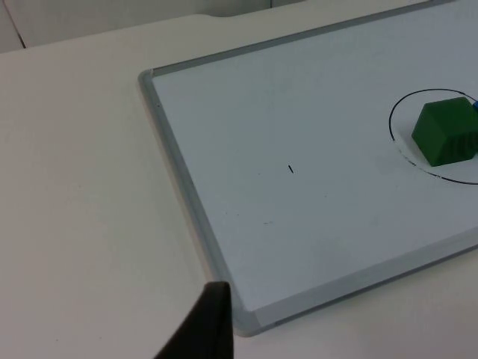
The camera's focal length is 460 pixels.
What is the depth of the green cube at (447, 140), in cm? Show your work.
Physical size ~ 6.8 cm
Edges: (440, 101), (452, 162)
Size in pixels = sqrt((452 - 440)**2 + (162 - 101)**2) = 62 px
Distance = focal length * physical size / size in pixels = 460 * 6.8 / 62 = 50.5 cm
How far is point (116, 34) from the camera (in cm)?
70.3
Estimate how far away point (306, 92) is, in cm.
59.9
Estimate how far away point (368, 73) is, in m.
0.619
